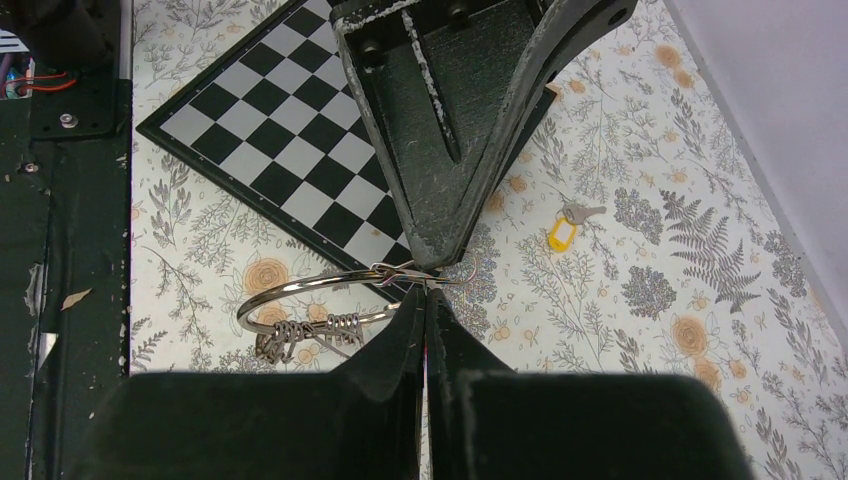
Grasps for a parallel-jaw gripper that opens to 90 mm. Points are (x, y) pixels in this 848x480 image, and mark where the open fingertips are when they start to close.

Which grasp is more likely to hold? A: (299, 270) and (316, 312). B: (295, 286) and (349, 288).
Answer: A

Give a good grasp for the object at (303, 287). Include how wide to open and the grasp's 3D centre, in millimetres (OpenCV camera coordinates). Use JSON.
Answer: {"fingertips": [[309, 272], [316, 308]], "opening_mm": 31, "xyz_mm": [-97, 38, 366]}

